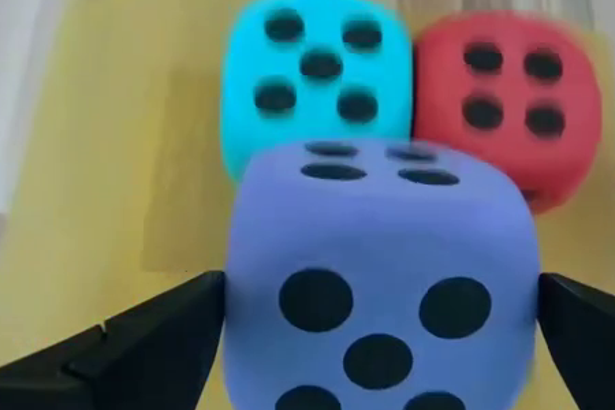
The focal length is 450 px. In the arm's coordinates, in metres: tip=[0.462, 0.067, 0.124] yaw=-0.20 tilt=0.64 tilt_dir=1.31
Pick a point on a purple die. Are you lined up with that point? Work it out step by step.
Purple die: at (381, 268)
Spot straight below the gripper: (385, 287)
Gap right in the picture ≈ -0.003 m
Gap up in the picture ≈ 0.003 m
Picture right, in the arm's axes = (cos(yaw), sin(yaw)) = (cos(-0.20), sin(-0.20)) = (0.980, -0.199)
Picture up, in the arm's axes = (-sin(yaw), cos(yaw)) = (0.199, 0.980)
Move = gap right * picture right + gap up * picture up = -0.003 * (0.980, -0.199) + 0.003 * (0.199, 0.980) = (-0.002, 0.004) m
New position = tip + move = (0.462, 0.067) + (-0.002, 0.004) = (0.460, 0.071) m
Distance to move = sqrt((-0.002)^2 + 0.004^2) = 0.004 m
Lined up (within 0.02 m)? 0.004 < 0.02, so yes
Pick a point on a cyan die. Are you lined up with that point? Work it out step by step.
Cyan die: at (317, 70)
Spot straight below the gripper: (385, 287)
Gap right in the picture ≈ -0.019 m
Gap up in the picture ≈ 0.093 m
Picture right, in the arm's axes = (cos(yaw), sin(yaw)) = (cos(-0.20), sin(-0.20)) = (0.980, -0.199)
Picture up, in the arm's axes = (-sin(yaw), cos(yaw)) = (0.199, 0.980)
Move = gap right * picture right + gap up * picture up = -0.019 * (0.980, -0.199) + 0.093 * (0.199, 0.980) = (0.000, 0.095) m
New position = tip + move = (0.462, 0.067) + (0.000, 0.095) = (0.462, 0.162) m
Distance to move = sqrt(0.000^2 + 0.095^2) = 0.095 m
Lined up (within 0.02 m)? 0.095 >= 0.02, so no
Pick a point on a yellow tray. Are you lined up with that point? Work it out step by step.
Yellow tray: at (126, 196)
Spot straight below the gripper: (385, 287)
Gap right in the picture ≈ -0.125 m
Gap up in the picture ≈ 0.064 m
Picture right, in the arm's axes = (cos(yaw), sin(yaw)) = (cos(-0.20), sin(-0.20)) = (0.980, -0.199)
Picture up, in the arm's axes = (-sin(yaw), cos(yaw)) = (0.199, 0.980)
Move = gap right * picture right + gap up * picture up = -0.125 * (0.980, -0.199) + 0.064 * (0.199, 0.980) = (-0.110, 0.088) m
New position = tip + move = (0.462, 0.067) + (-0.110, 0.088) = (0.352, 0.155) m
Distance to move = sqrt((-0.110)^2 + 0.088^2) = 0.141 m
Lined up (within 0.02 m)? 0.141 >= 0.02, so no
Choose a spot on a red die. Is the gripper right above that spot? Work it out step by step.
Red die: at (509, 94)
Spot straight below the gripper: (385, 287)
Gap right in the picture ≈ 0.060 m
Gap up in the picture ≈ 0.085 m
Picture right, in the arm's axes = (cos(yaw), sin(yaw)) = (cos(-0.20), sin(-0.20)) = (0.980, -0.199)
Picture up, in the arm's axes = (-sin(yaw), cos(yaw)) = (0.199, 0.980)
Move = gap right * picture right + gap up * picture up = 0.060 * (0.980, -0.199) + 0.085 * (0.199, 0.980) = (0.076, 0.071) m
New position = tip + move = (0.462, 0.067) + (0.076, 0.071) = (0.538, 0.138) m
Distance to move = sqrt(0.076^2 + 0.071^2) = 0.104 m
Lined up (within 0.02 m)? 0.104 >= 0.02, so no
